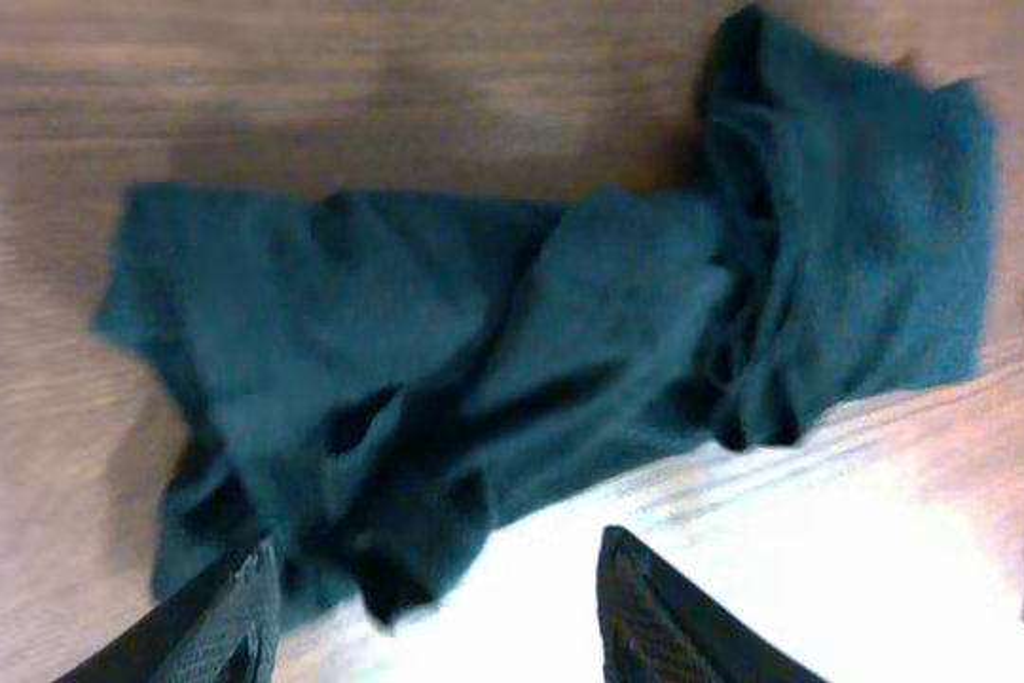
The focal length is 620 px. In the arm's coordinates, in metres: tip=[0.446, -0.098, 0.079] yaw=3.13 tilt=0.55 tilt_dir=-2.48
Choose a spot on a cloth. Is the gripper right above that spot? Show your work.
Cloth: at (478, 380)
Where the gripper would land: (324, 446)
Offset right in the image ≈ 0.042 m
Offset up in the image ≈ 0.014 m
Image right, in the arm's axes = (cos(yaw), sin(yaw)) = (cos(3.13), sin(3.13)) = (-1.000, 0.012)
Image up, in the arm's axes = (-sin(yaw), cos(yaw)) = (-0.012, -1.000)
Move = offset right × image right + offset up × image up = 0.042 × (-1.000, 0.012) + 0.014 × (-0.012, -1.000) = (-0.042, -0.013) m
Target = tip + move = (0.446, -0.098) + (-0.042, -0.013) = (0.404, -0.111) m
Distance to move = √((-0.042)² + (-0.013)²) = 0.044 m
Lined up (within 0.02 m)? 0.044 ≥ 0.02, so no
